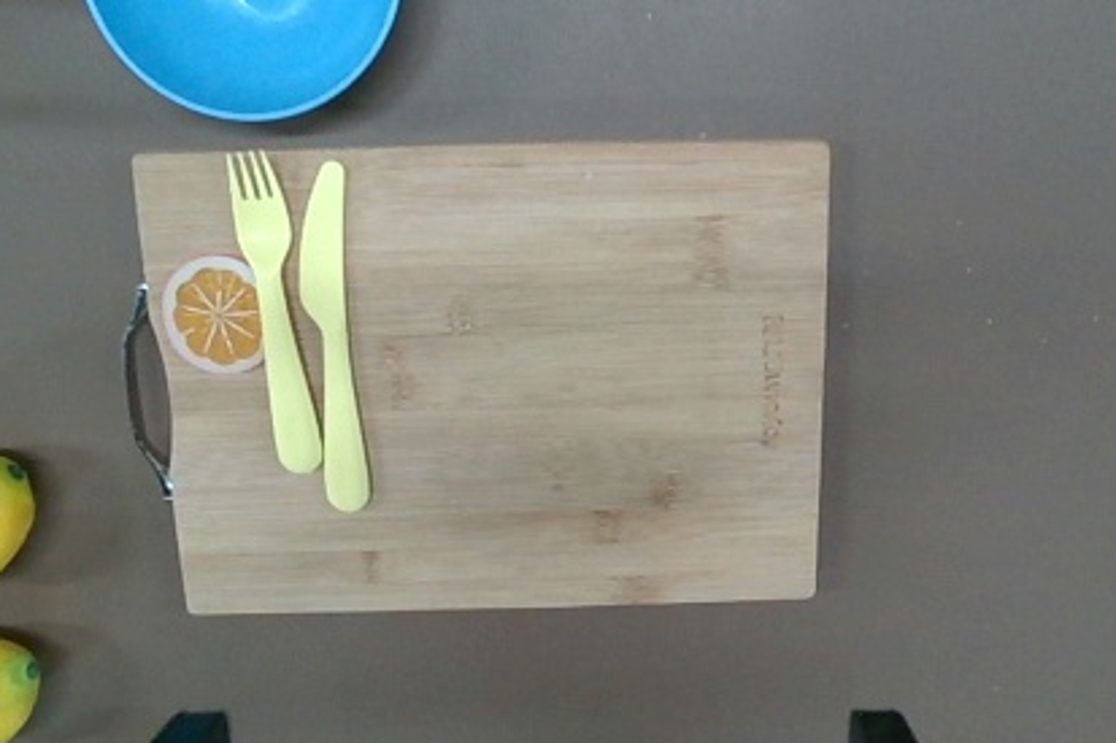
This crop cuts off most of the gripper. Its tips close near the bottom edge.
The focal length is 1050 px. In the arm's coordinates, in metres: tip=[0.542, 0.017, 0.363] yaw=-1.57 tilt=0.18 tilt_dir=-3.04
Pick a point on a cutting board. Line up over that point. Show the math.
Cutting board: pixel (585, 320)
Going straight down, the gripper lands at: (571, 275)
Offset right in the picture: about 0.006 m
Offset up in the picture: about -0.023 m
Picture right, in the arm's axes = (cos(yaw), sin(yaw)) = (cos(-1.57), sin(-1.57)) = (0.001, -1.000)
Picture up, in the arm's axes = (-sin(yaw), cos(yaw)) = (1.000, 0.001)
Move = offset right * picture right + offset up * picture up = 0.006 * (0.001, -1.000) + (-0.023) * (1.000, 0.001) = (-0.023, -0.006) m
Goal = tip + move = (0.542, 0.017) + (-0.023, -0.006) = (0.519, 0.011) m
Distance to move = sqrt((-0.023)^2 + (-0.006)^2) = 0.024 m
Lined up before the move (within 0.02 m)? 0.024 >= 0.02, so no
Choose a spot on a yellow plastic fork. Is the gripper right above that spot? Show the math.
Yellow plastic fork: pixel (260, 206)
Going straight down, the gripper lands at: (571, 275)
Offset right in the picture: about -0.143 m
Offset up in the picture: about 0.037 m
Picture right, in the arm's axes = (cos(yaw), sin(yaw)) = (cos(-1.57), sin(-1.57)) = (0.001, -1.000)
Picture up, in the arm's axes = (-sin(yaw), cos(yaw)) = (1.000, 0.001)
Move = offset right * picture right + offset up * picture up = -0.143 * (0.001, -1.000) + 0.037 * (1.000, 0.001) = (0.037, 0.143) m
Goal = tip + move = (0.542, 0.017) + (0.037, 0.143) = (0.579, 0.160) m
Distance to move = sqrt(0.037^2 + 0.143^2) = 0.148 m
Lined up (within 0.02 m)? 0.148 >= 0.02, so no
